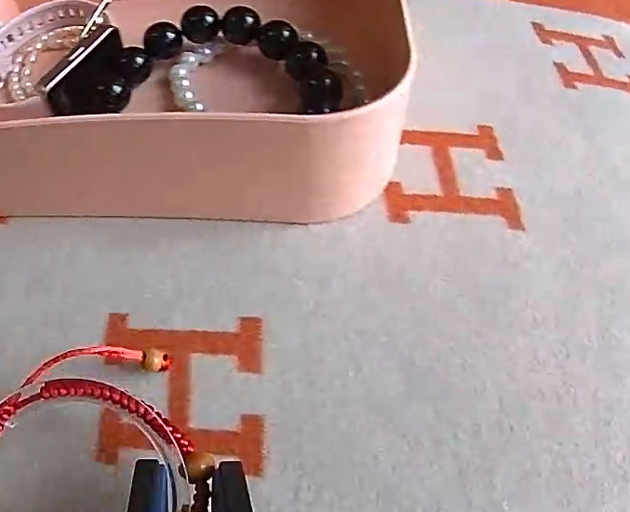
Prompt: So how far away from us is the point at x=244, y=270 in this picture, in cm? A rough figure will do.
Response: It's 17 cm away.

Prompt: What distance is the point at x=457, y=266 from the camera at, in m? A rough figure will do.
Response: The depth is 0.18 m.

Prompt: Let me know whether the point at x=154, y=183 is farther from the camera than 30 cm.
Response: no

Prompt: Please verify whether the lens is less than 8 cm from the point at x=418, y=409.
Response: no

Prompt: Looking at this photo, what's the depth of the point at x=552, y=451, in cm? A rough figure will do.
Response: It's about 15 cm away.

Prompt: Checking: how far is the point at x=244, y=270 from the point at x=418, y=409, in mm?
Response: About 66 mm, straight-line.

